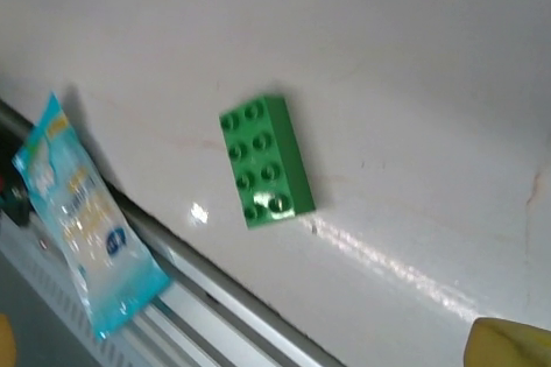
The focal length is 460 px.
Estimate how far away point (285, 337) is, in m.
0.25
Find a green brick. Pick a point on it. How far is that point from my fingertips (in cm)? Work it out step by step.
Where the fingertips would meet: pixel (239, 338), depth ≈ 9.4 cm
Green brick: pixel (273, 186), depth ≈ 22.7 cm
Ahead = object depth − fingertip depth = 22.7 − 9.4 = 13.3 cm
Right of the fingertips ≈ 1.8 cm
Down from the fingertips ≈ -2.8 cm
Straight-line distance = √(ahead² + right² + down²) = √(13.3² + 1.8² + (-2.8)²) = 13.7 cm
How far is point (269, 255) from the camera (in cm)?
25.4
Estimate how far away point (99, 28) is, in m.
0.34
